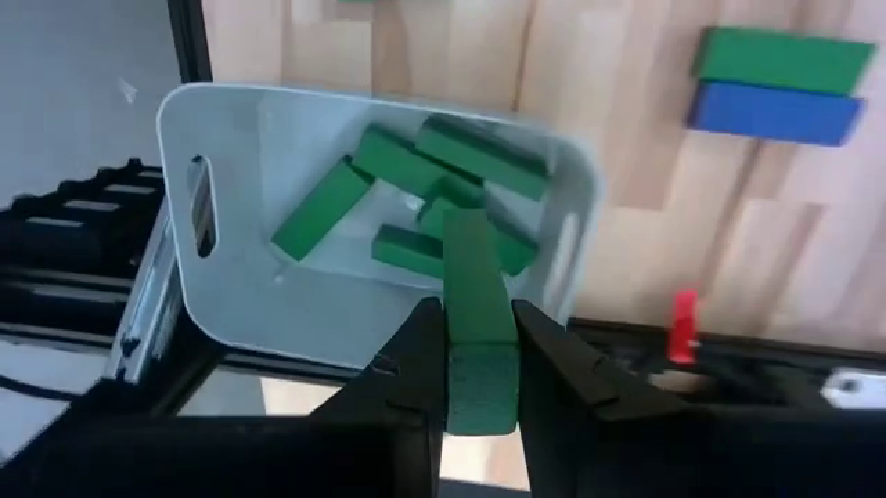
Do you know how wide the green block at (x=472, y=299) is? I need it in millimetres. approx. 13 mm
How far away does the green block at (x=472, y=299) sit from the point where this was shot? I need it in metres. approx. 0.100 m
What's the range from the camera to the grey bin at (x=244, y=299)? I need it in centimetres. approx. 26.9 cm
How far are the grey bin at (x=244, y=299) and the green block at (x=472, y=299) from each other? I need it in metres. approx. 0.211 m
